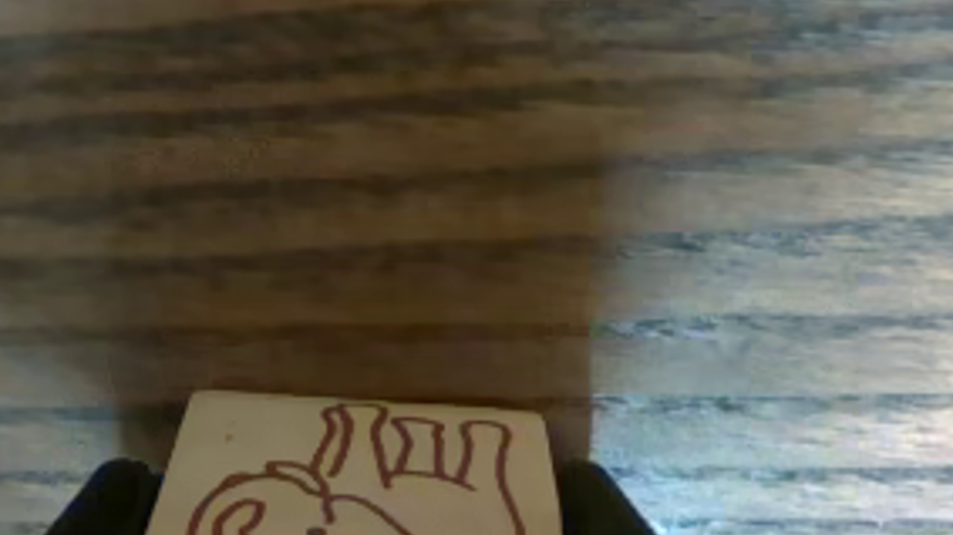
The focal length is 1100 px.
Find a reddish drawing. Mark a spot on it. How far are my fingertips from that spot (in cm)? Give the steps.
Where the fingertips would meet: pixel (312, 527), depth ≈ 9.5 cm
Reddish drawing: pixel (331, 523), depth ≈ 8.0 cm
Forward = object depth - fingertip depth = 8.0 - 9.5 = -1.5 cm
Right of the fingertips ≈ 0.2 cm
Down from the fingertips ≈ -0.6 cm
Distance = sqrt(forward^2 + right^2 + down^2) = sqrt((-1.5)^2 + 0.2^2 + (-0.6)^2) = 1.6 cm
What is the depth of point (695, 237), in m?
0.09
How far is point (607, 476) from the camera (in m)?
0.10
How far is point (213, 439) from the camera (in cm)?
8.9
